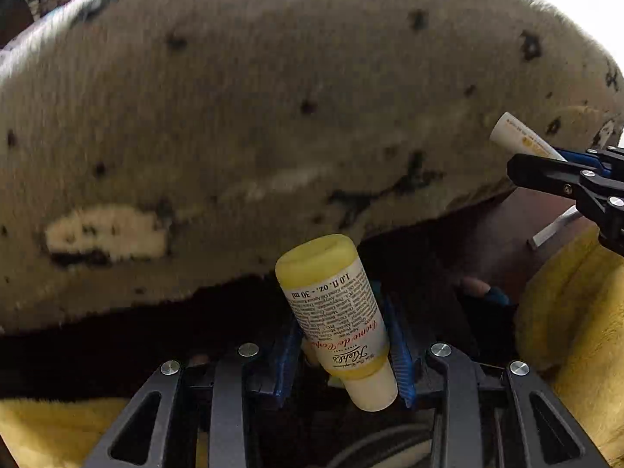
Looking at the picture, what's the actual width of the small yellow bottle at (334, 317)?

1.2 inches

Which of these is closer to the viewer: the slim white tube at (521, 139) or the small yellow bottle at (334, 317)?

the small yellow bottle

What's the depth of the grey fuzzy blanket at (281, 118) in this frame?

4.2 inches

